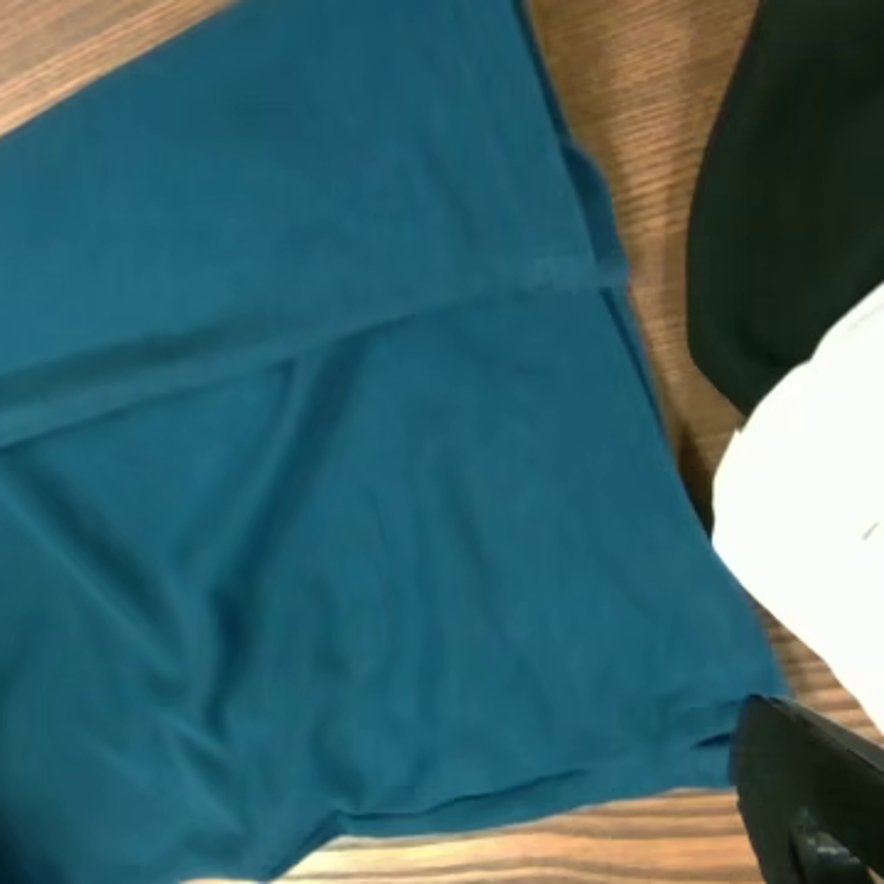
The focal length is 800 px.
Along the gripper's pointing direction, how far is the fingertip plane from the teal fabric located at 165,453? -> Roughly 24.8 cm.
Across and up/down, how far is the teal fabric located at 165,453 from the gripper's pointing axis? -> 9.2 cm to the left / 8.1 cm down.
